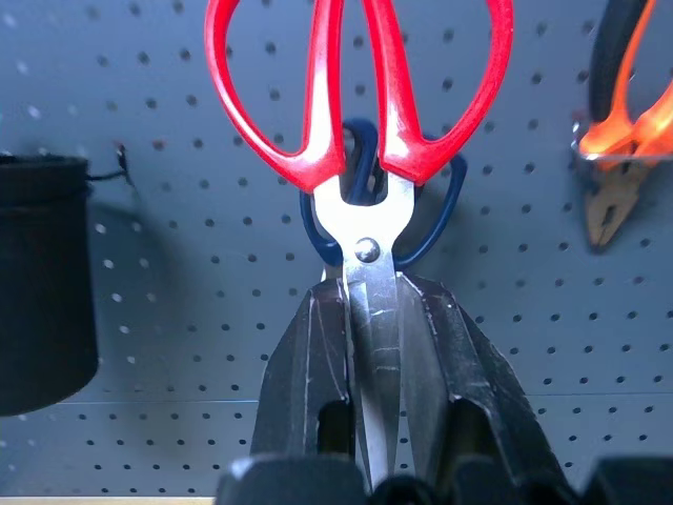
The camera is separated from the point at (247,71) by 22.3 cm.
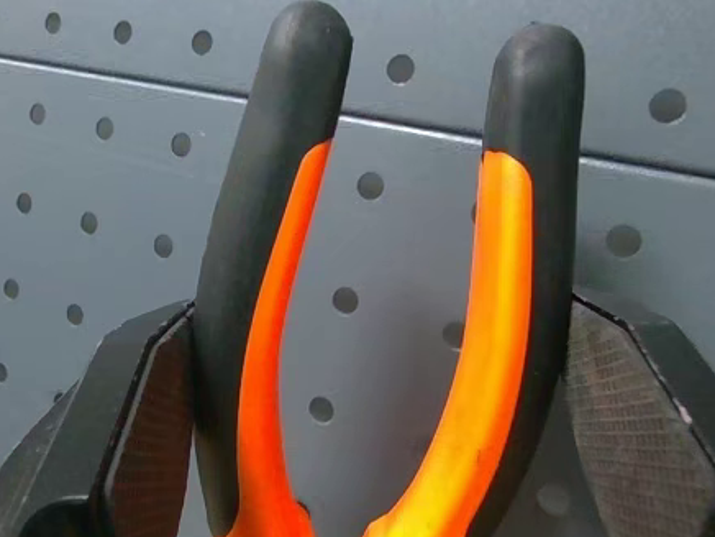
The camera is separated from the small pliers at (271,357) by 8.5 cm.
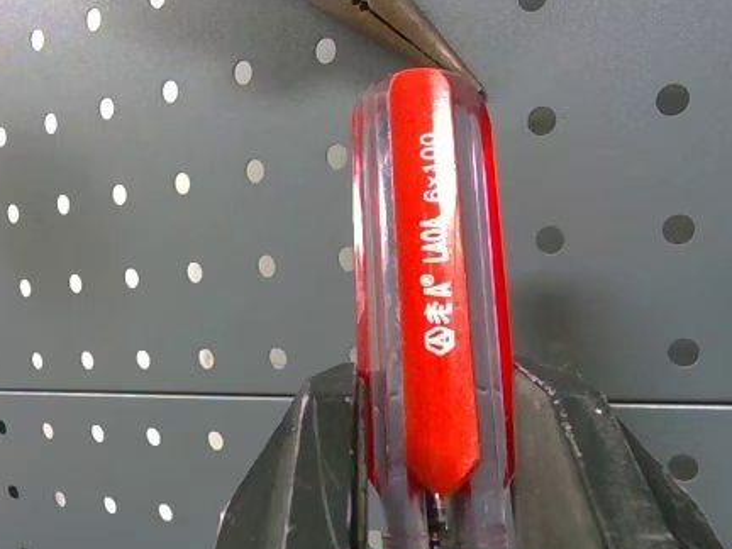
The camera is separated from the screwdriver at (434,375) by 8.8 cm.
